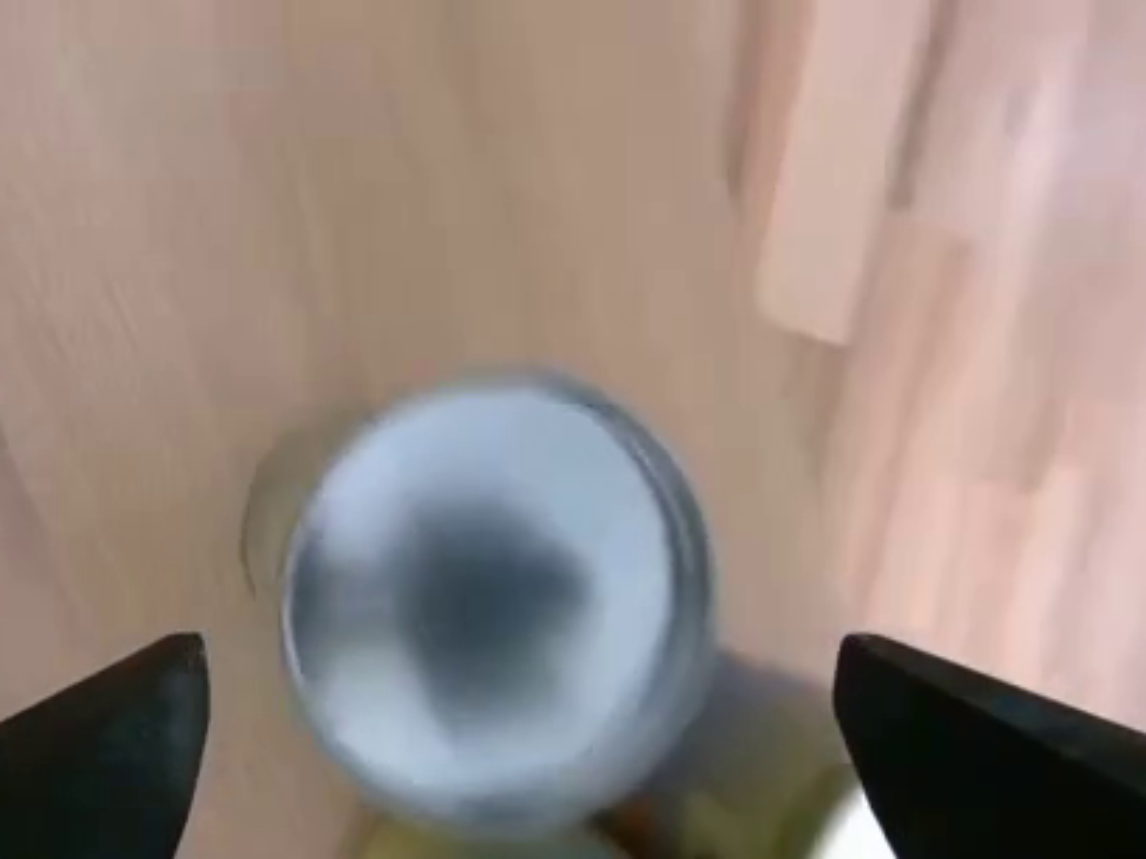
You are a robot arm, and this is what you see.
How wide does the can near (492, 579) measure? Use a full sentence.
The width of the can near (492, 579) is 2.6 in.
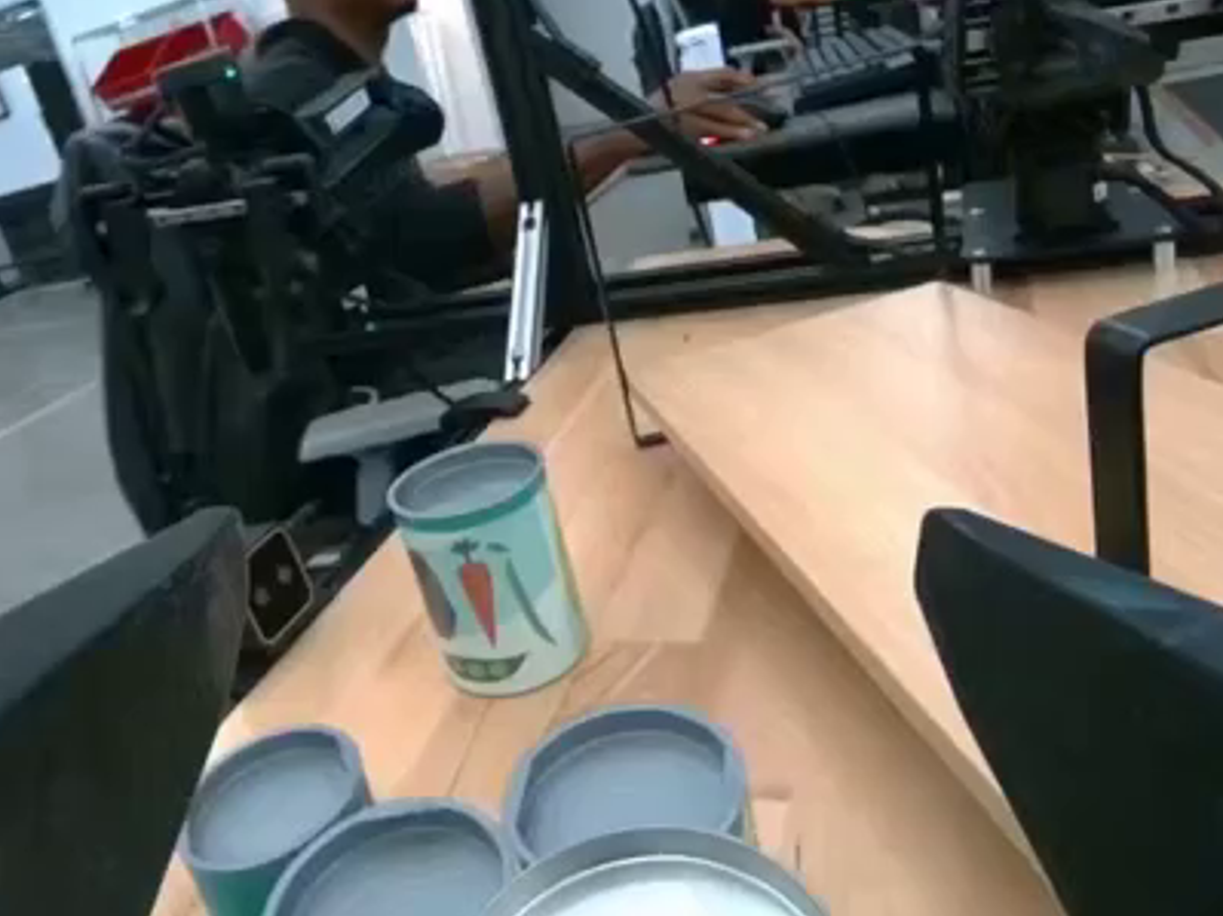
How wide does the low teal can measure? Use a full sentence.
The width of the low teal can is 2.2 in.
